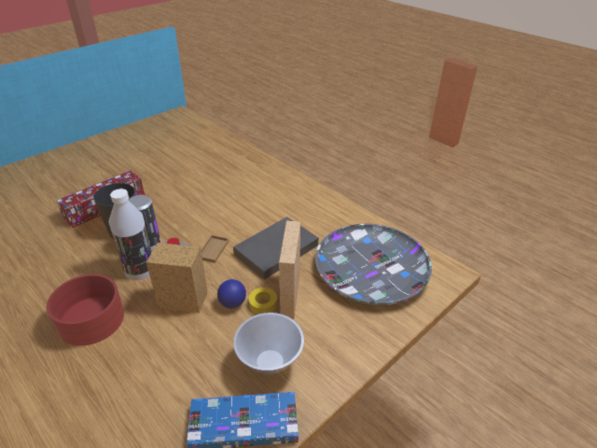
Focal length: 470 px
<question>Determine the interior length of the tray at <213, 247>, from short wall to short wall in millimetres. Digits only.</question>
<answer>73</answer>
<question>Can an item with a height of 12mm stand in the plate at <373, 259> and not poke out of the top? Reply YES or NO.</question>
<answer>YES</answer>
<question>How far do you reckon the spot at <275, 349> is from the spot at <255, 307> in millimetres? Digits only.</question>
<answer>100</answer>
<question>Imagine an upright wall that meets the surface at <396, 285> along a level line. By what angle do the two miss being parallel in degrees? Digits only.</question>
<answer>90</answer>
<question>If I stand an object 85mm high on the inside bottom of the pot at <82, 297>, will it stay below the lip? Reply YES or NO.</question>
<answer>NO</answer>
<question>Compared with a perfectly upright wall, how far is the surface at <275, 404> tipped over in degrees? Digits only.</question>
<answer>90</answer>
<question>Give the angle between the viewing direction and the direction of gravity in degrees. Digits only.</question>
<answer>51</answer>
